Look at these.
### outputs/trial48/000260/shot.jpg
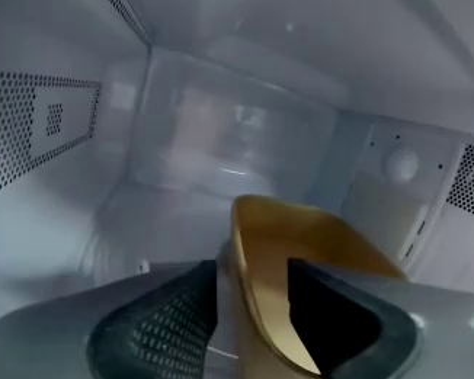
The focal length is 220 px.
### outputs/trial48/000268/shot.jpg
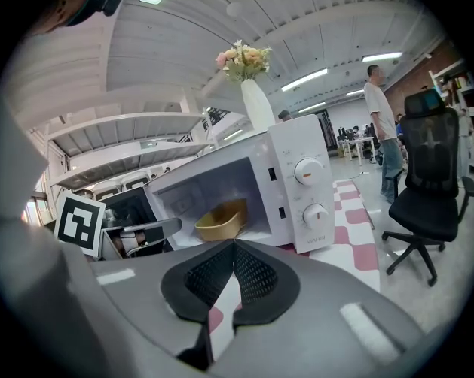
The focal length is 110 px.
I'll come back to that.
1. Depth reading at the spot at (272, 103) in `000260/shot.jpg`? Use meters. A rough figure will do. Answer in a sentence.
It's 0.27 m away.
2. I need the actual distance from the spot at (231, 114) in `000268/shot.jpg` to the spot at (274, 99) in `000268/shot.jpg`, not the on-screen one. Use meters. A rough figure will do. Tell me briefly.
About 1.71 m.
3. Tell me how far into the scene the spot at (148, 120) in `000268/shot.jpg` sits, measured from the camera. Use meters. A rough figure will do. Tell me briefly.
Roughly 1.00 m from the viewpoint.
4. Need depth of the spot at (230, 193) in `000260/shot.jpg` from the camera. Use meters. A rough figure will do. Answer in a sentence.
I'd say 0.30 m.
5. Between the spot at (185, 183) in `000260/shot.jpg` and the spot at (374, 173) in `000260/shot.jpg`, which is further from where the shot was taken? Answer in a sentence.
I'd go with the spot at (185, 183) in `000260/shot.jpg`.
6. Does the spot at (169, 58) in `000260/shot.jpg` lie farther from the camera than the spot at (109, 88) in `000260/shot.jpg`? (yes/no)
Yes.
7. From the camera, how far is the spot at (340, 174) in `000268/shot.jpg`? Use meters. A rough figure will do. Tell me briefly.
Depth: 2.34 m.
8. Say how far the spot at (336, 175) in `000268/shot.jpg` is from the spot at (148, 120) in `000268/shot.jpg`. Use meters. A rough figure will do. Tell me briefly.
~3.86 m
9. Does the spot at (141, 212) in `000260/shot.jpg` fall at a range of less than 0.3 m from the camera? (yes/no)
Yes.
